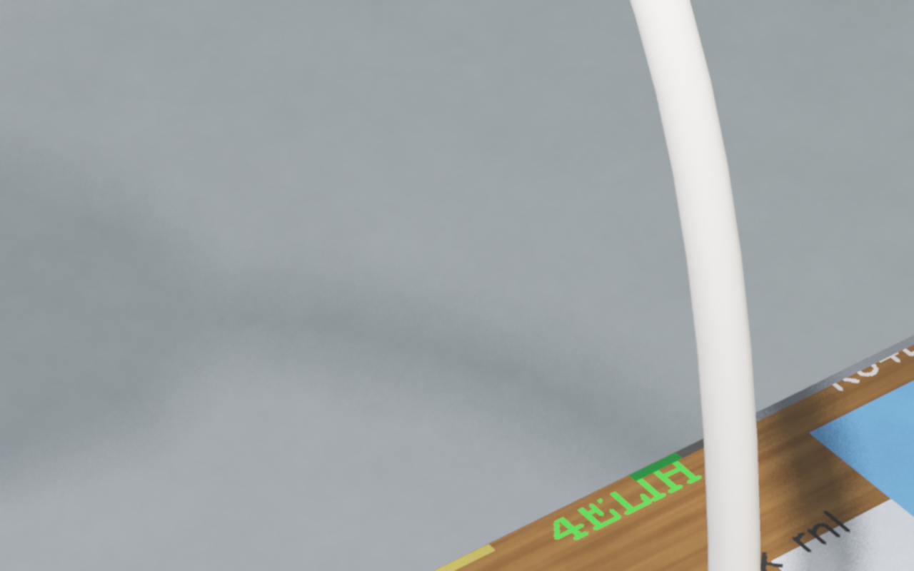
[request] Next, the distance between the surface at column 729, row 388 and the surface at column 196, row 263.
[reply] Roughly 1.35 m.
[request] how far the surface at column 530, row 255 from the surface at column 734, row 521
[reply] They're about 1.32 m apart.
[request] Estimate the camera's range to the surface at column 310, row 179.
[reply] The surface at column 310, row 179 sits about 2.14 m away.
